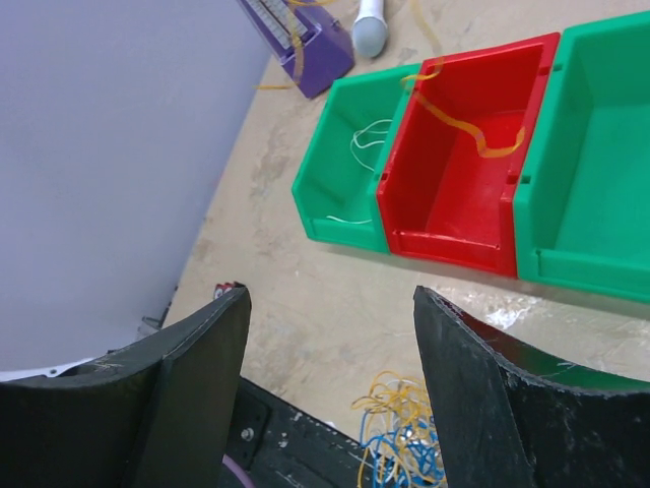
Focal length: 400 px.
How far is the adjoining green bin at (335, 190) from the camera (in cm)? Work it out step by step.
Real size ≈ 17.9 cm
Edges: (336, 243), (365, 75)
Apparent size = sqrt((365 - 336)^2 + (243 - 75)^2) = 170 px
Depth = focal length * real size / apparent size = 400 * 17.9 / 170 = 42.1 cm
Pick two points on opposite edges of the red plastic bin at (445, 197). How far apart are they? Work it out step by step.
Real size ≈ 17.9 cm
Edges: (442, 261), (480, 49)
Apparent size = sqrt((480 - 442)^2 + (261 - 49)^2) = 215 px
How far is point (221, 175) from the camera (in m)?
0.796
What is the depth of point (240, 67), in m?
0.805
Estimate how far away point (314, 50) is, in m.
0.558
